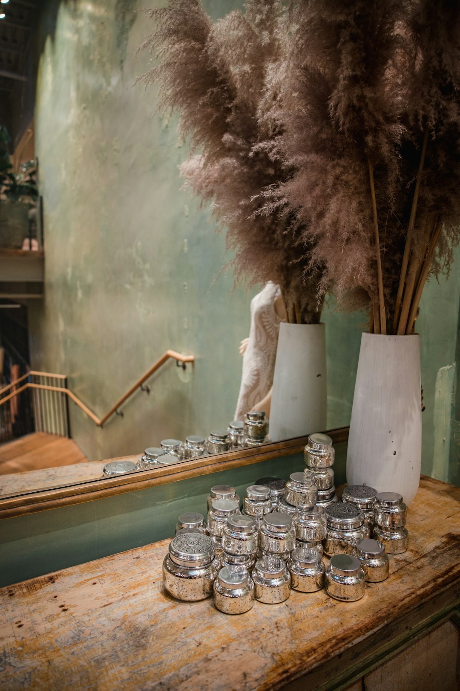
Input: how long is the thing, the tall white ceramic vase at 387,415
Output: From one end to the other, the tall white ceramic vase at 387,415 is roughly 35 centimeters.
Input: please estimate depth for the small silver jar at 190,567
Output: The photo places the small silver jar at 190,567 at a depth of 106 centimeters.
Input: Does the small silver jar at 190,567 stretch wider than 4 centimeters? Write 1 for yes and 0 for no.
Output: 1
Input: Planning a pinch grasp: is the tall white ceramic vase at 387,415 narrower than the 30 centimeters finger gap? Write 1 for yes and 0 for no.
Output: 1
Input: Please work out how wide the silver jar lid at 191,550 is.
Output: The real width of the silver jar lid at 191,550 is roughly 8 centimeters.
Input: From where the camera stands, is the silver jar lid at 191,550 or the tall white ceramic vase at 387,415 closer?
Output: In the depth comparison of the silver jar lid at 191,550 and the tall white ceramic vase at 387,415, the closer one is the silver jar lid.
